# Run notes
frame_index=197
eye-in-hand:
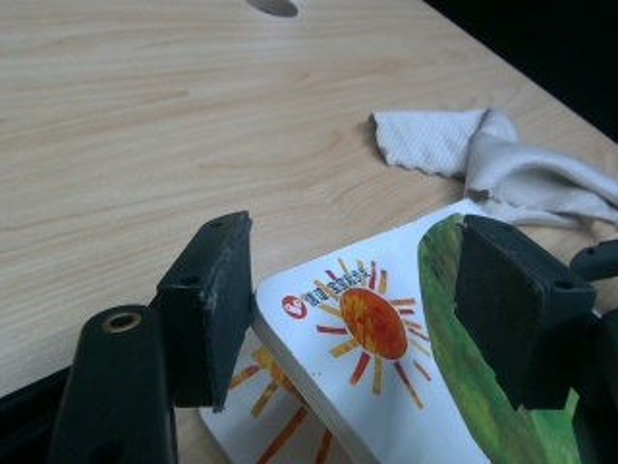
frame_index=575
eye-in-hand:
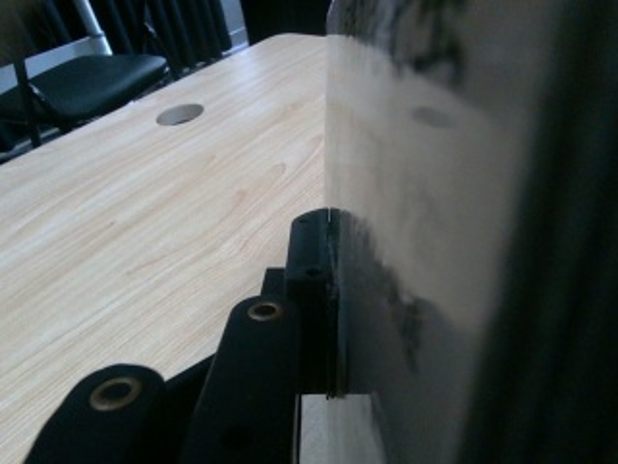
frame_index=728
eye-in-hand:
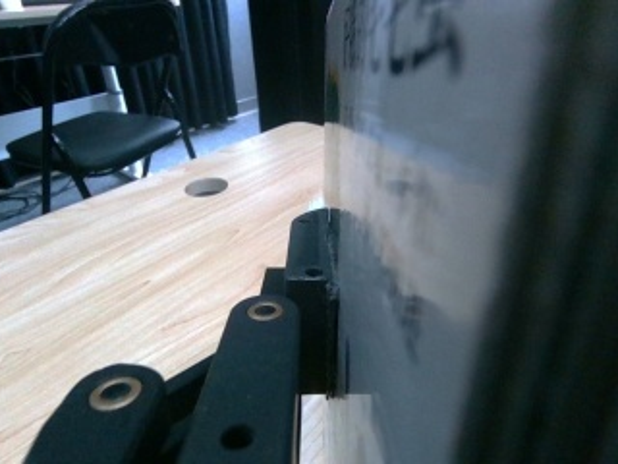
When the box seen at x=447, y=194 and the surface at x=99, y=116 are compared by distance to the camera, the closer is the box seen at x=447, y=194.
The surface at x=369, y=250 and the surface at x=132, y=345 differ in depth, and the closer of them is the surface at x=369, y=250.
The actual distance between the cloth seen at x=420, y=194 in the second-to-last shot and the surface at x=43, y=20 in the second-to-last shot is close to 214.1 cm.
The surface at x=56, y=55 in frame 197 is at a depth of 22.8 cm.
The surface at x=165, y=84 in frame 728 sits 133.6 cm from the camera.
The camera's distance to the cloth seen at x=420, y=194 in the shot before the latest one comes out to 5.5 cm.
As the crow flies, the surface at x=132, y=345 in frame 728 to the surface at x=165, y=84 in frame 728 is 123.1 cm.
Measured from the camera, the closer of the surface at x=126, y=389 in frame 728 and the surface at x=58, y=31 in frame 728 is the surface at x=126, y=389 in frame 728.
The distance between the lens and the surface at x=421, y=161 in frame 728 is 5.2 cm.
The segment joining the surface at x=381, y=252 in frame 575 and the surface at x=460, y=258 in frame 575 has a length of 2.6 cm.
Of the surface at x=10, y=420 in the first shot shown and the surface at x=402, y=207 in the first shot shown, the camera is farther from the surface at x=402, y=207 in the first shot shown.
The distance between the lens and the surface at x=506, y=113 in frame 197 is 37.5 cm.
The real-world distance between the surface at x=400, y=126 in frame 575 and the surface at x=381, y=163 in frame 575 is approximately 1.0 cm.
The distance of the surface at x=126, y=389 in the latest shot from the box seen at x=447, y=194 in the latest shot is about 5.7 cm.
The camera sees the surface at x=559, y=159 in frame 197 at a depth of 26.3 cm.
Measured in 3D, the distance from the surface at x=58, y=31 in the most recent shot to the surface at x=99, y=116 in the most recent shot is 46.6 cm.
